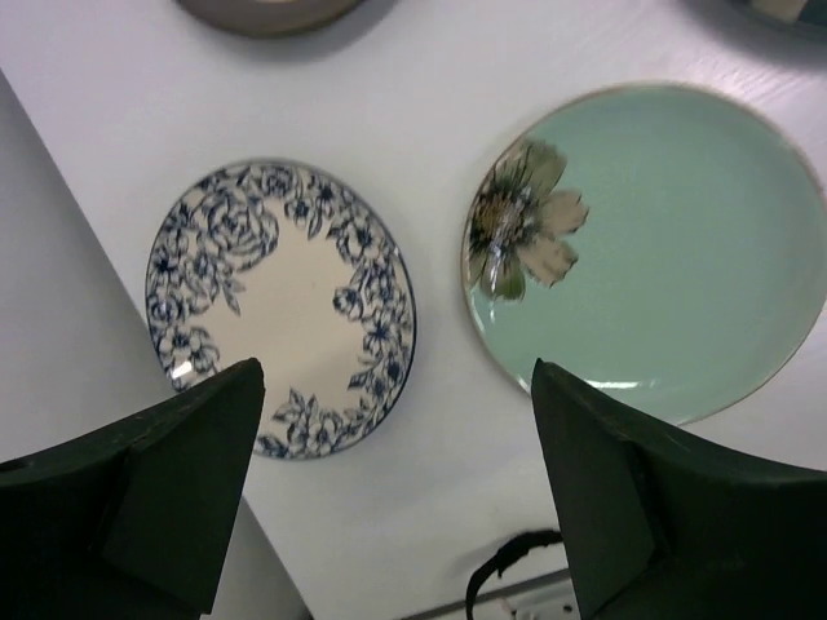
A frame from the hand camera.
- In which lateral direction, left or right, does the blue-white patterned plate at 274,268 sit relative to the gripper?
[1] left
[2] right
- [1] left
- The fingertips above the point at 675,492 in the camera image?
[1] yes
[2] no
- [1] yes
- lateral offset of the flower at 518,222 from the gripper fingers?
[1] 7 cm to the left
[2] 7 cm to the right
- [2] 7 cm to the right
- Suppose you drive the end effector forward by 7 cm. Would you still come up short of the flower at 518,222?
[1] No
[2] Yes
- [2] Yes
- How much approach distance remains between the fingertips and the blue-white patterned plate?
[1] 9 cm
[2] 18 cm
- [2] 18 cm
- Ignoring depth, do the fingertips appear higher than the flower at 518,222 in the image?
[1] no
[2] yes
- [1] no
